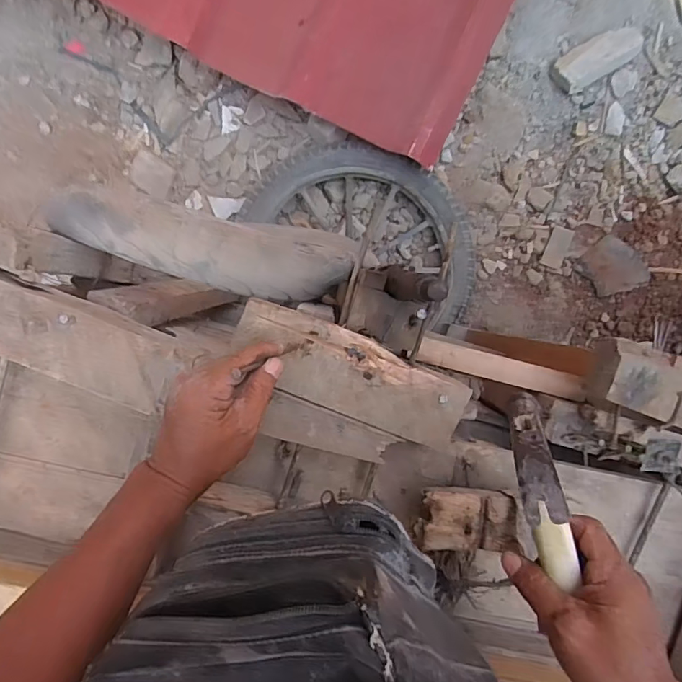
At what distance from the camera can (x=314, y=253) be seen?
23.01 inches

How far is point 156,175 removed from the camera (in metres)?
1.145

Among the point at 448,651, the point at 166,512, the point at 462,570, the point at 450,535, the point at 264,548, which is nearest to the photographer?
the point at 448,651

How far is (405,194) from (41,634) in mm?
1006

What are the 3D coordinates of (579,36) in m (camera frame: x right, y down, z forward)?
(0.544, -0.693, 1.117)

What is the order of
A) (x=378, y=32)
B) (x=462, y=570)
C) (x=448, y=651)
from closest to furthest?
(x=448, y=651), (x=462, y=570), (x=378, y=32)

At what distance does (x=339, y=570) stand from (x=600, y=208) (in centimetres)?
117.9

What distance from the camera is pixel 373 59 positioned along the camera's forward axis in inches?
38.88

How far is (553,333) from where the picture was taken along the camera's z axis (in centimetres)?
120.5

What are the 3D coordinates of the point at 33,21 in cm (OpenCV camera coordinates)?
(-68.9, -71.4, 109.9)

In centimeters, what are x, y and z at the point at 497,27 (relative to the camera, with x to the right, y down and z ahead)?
(30.9, -62.2, 97.3)

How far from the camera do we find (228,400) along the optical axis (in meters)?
0.374

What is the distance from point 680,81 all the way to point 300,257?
1150mm

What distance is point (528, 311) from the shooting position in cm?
119.2

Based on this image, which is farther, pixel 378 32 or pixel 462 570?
pixel 378 32

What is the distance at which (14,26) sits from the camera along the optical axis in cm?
110.0

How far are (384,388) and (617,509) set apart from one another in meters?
0.309

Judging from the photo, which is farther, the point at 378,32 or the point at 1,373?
the point at 378,32

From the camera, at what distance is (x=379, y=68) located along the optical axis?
987mm

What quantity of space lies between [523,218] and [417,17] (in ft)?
1.596

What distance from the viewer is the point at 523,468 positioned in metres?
0.304

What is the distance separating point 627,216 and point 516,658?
103.5 cm

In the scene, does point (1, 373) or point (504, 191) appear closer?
point (1, 373)
